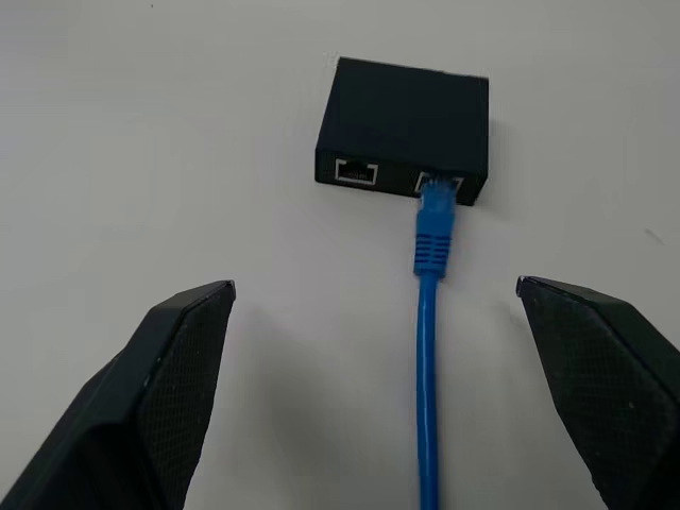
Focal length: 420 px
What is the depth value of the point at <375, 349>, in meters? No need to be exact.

0.12 m.

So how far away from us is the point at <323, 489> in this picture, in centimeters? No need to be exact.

10 cm.

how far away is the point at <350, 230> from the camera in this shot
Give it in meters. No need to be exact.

0.14 m.

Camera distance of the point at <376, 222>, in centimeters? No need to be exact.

14 cm.

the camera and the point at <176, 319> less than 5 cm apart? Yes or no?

No.

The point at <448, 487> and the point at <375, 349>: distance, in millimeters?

39 mm.

